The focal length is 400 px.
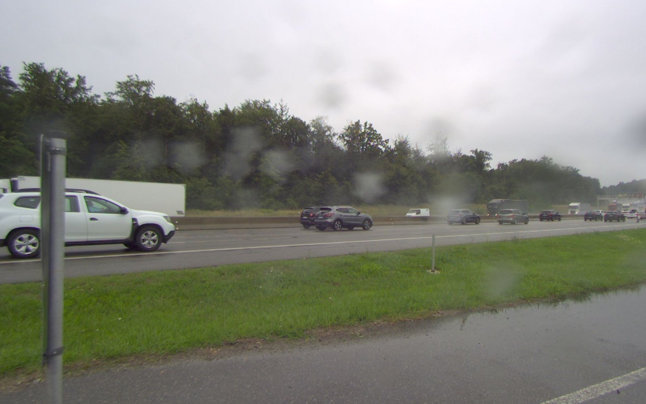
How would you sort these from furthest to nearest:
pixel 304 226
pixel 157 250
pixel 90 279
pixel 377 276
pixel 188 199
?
pixel 188 199
pixel 304 226
pixel 157 250
pixel 377 276
pixel 90 279

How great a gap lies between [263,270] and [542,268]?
21.0ft

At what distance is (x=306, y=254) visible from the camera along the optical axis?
30.4ft

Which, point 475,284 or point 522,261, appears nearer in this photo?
point 475,284

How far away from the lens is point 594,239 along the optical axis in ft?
55.5

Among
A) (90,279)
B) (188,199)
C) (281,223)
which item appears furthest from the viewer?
(188,199)

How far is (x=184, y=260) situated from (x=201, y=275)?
1.50 meters

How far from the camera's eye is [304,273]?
7.91 m

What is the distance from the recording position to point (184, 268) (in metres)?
7.35

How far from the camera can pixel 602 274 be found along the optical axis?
8.51 metres

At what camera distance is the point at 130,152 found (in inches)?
2644

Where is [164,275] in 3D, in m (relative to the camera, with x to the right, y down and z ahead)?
(-2.72, 1.20, 6.92)

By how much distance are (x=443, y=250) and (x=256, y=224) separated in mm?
20231

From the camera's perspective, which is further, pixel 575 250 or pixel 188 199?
pixel 188 199

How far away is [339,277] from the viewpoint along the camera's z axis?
8094 millimetres

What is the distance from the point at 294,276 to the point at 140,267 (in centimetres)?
283

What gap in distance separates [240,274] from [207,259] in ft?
3.91

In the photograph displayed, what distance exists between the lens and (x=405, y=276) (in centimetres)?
866

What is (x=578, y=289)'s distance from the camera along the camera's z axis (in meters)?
7.48

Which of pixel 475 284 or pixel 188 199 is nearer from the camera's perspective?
pixel 475 284

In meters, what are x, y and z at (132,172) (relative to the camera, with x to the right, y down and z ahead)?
(-30.88, -4.53, 65.70)

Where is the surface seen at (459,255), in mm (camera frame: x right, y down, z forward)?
(3840, 1436, 11169)

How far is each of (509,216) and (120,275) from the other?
1637 inches
